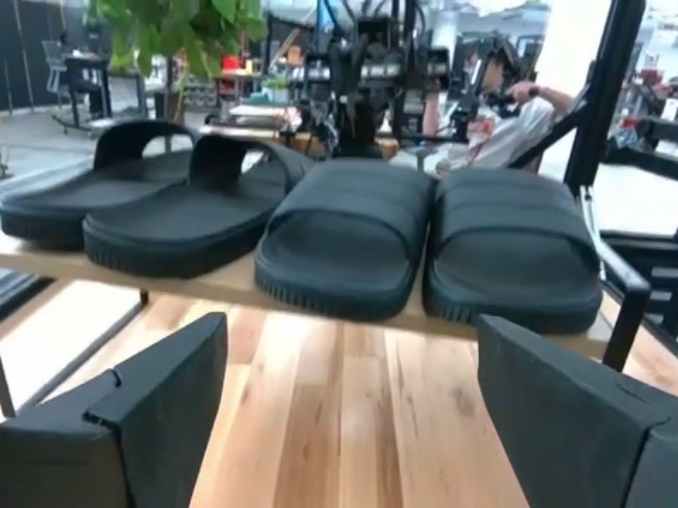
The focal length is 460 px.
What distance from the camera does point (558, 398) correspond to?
0.253 ft

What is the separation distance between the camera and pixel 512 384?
0.299 ft

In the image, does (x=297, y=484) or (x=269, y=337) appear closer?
(x=297, y=484)

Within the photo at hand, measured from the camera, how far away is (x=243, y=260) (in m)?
0.303

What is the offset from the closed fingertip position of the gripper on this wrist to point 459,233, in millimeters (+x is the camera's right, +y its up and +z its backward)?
(62, 31, -150)

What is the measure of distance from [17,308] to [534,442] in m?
0.577

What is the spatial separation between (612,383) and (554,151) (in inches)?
31.07

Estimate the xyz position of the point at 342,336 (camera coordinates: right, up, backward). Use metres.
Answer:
(0.003, -0.090, -0.498)

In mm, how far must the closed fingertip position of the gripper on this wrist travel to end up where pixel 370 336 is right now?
400

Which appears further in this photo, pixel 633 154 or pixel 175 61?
pixel 633 154

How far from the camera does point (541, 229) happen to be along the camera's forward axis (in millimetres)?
255

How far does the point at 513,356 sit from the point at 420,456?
11.64 inches

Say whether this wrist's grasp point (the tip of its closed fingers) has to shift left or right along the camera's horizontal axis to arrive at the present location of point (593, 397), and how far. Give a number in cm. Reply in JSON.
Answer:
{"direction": "right", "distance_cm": 3.3}

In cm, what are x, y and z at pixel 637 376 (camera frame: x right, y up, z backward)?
(30.1, -12.4, -47.1)

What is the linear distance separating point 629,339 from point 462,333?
86 mm

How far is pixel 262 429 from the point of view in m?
0.363

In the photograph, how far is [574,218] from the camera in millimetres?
270

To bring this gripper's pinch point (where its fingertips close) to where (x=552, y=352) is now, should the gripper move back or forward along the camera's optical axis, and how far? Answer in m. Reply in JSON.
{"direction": "back", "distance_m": 0.023}

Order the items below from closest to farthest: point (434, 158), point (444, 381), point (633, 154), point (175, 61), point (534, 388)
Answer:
1. point (534, 388)
2. point (444, 381)
3. point (175, 61)
4. point (434, 158)
5. point (633, 154)

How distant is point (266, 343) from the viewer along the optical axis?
472 millimetres

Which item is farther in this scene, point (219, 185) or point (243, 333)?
point (243, 333)

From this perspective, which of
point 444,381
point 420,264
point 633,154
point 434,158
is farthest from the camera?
point 633,154

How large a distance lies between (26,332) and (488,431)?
46.0cm

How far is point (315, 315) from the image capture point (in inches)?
9.14

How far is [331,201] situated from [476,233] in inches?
3.34

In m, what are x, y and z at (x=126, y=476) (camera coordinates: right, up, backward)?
(-0.028, -0.030, -0.059)

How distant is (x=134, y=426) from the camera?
2.40 inches
